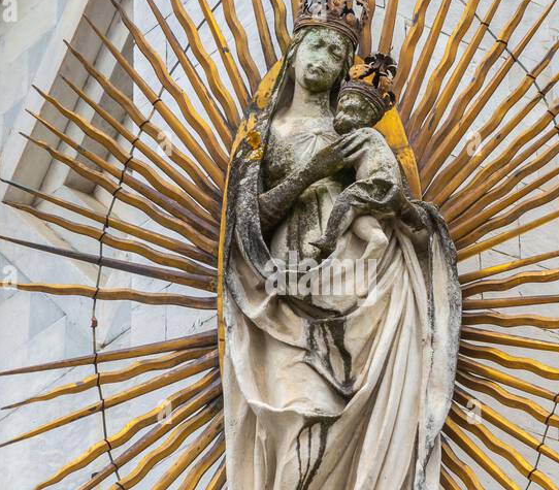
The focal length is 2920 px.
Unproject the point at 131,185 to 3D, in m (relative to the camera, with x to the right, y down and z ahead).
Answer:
(-0.45, -0.18, 8.93)

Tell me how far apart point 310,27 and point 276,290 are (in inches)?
34.5

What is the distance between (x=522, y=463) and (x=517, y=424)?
787 mm

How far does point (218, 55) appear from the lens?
31.7 ft

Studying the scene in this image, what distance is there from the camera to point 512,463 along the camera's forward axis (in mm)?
8664

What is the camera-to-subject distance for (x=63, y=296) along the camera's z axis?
36.5 ft

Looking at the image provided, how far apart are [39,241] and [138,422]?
2.88m

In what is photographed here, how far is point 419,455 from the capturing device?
8.26 meters

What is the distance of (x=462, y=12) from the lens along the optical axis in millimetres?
9862

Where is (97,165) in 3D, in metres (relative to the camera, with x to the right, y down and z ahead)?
(-0.55, -0.24, 8.90)

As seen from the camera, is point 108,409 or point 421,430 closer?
point 421,430

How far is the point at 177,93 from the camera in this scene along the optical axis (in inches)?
357

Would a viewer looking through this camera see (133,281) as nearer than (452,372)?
No

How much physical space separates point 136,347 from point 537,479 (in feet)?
4.86

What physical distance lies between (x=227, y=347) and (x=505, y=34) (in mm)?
1552

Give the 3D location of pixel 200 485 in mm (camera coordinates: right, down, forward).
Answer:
(-245, 746, 9050)

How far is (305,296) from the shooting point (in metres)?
8.34

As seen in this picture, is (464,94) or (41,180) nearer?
(464,94)

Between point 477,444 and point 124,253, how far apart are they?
209 cm

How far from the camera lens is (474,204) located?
884cm

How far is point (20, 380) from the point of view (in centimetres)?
1122
